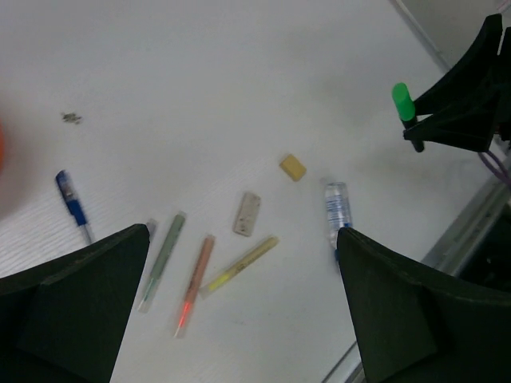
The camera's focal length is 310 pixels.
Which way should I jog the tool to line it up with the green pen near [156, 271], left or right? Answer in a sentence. From the hand's current position, the green pen near [156, 271] is to the left.
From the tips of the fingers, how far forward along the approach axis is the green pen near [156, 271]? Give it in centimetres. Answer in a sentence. The gripper's remaining advance to be level with the green pen near [156, 271] is 7.2 cm.
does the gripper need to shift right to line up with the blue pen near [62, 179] No.
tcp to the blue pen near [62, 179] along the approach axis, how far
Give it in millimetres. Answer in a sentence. In the gripper's forward direction, the gap from the tips to the blue pen near [62, 179] measures 148 mm.
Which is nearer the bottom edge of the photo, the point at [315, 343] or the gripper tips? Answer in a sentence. The point at [315, 343] is nearer the bottom of the photo than the gripper tips.
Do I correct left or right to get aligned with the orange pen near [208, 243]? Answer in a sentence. In this image, the orange pen near [208, 243] sits on the gripper's left.
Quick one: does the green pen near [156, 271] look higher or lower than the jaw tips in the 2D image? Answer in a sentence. In the 2D image, the green pen near [156, 271] appears lower than the jaw tips.
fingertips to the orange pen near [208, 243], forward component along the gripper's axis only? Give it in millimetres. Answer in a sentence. The forward offset of the orange pen near [208, 243] from the gripper's fingertips along the gripper's pointing direction is 110 mm.
